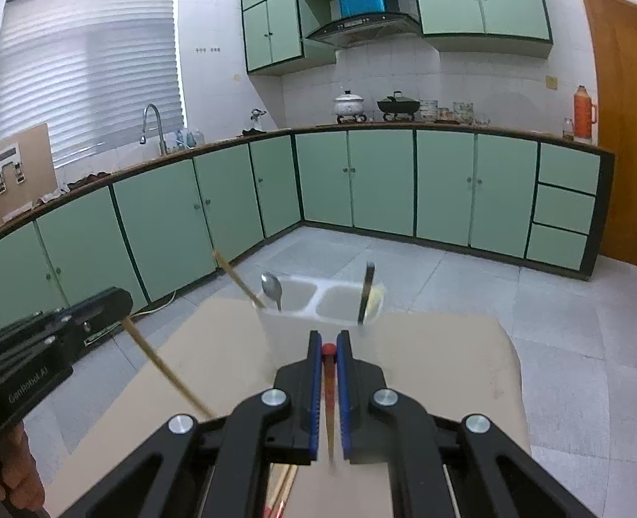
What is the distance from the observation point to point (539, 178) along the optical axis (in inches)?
48.03

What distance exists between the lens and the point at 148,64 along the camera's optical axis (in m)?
1.504

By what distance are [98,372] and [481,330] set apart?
59.29 inches

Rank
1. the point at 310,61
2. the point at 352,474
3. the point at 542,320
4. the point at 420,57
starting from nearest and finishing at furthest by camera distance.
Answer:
the point at 352,474, the point at 542,320, the point at 420,57, the point at 310,61

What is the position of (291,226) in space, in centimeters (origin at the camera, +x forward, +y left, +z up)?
(235.9, 21.3, 25.9)

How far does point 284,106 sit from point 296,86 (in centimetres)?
24.6

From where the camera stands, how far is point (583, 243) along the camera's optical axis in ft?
3.805

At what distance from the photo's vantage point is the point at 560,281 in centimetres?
128.0

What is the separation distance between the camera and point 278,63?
198.6 centimetres

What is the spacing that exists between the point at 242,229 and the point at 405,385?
1.679 meters

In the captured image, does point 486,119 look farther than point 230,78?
No

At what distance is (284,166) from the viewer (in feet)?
6.902

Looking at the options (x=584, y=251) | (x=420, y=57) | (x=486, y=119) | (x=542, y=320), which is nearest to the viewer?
(x=542, y=320)

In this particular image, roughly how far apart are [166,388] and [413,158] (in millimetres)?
1688

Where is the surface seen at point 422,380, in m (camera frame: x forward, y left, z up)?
(0.358, -0.139, -0.162)

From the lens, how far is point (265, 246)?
2.108 meters

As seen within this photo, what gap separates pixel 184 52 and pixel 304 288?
229.4cm

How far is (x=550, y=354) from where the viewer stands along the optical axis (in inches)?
34.51

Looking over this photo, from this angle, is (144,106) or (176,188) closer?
(176,188)

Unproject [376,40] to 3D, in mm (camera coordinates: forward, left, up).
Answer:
(1842, -434, 1725)

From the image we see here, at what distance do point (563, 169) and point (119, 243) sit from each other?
231.2cm

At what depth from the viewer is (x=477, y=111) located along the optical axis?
166.4cm

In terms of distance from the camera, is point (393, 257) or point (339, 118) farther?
point (339, 118)
